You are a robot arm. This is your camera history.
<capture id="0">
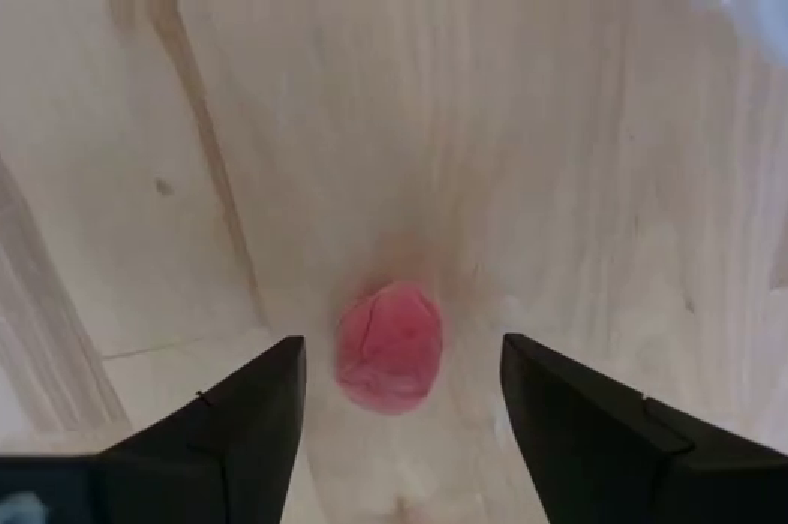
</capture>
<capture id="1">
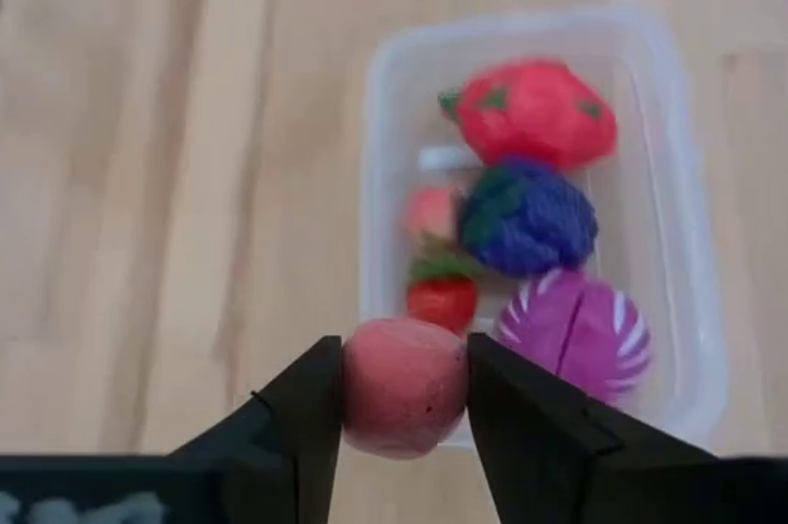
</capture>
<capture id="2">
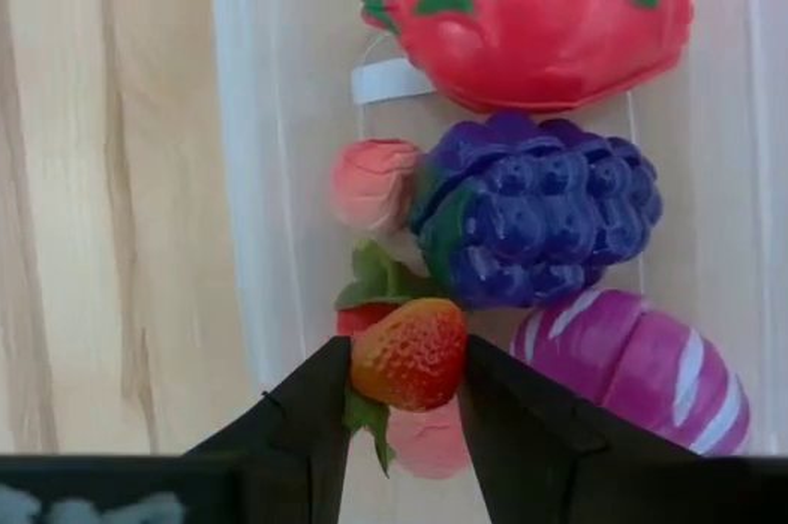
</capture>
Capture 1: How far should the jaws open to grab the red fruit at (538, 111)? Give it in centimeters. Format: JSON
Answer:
{"result_cm": 4.3}
